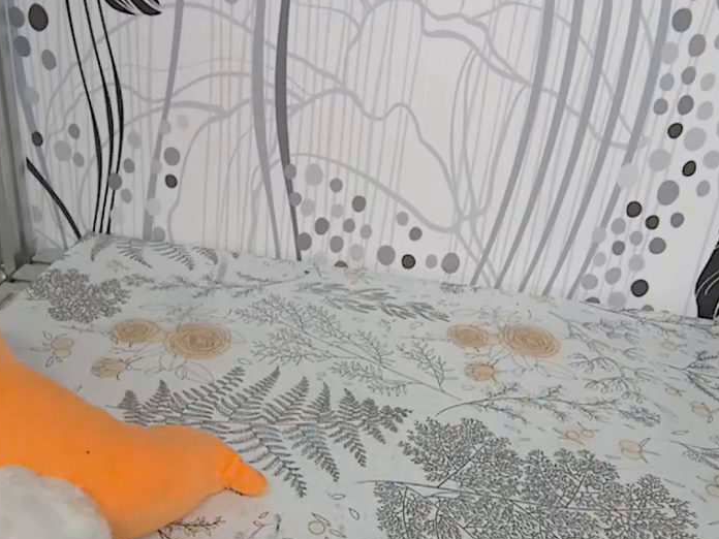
camera depth of the surface at 419,116 - 19.2 inches
the surface at 238,377-to-surface at 103,278 depth gap - 3.3 inches
closer to viewer the surface at 635,437 vs the surface at 143,26 - The surface at 635,437
distance from the surface at 402,306 to the surface at 635,437 - 6.6 inches
distance from camera to the surface at 652,87 - 18.5 inches
sensor-to-surface at 402,306 distance - 19.2 inches
est. distance the surface at 103,278 to the surface at 238,377 - 5.8 inches
range the surface at 419,116 to the surface at 652,87 - 5.9 inches
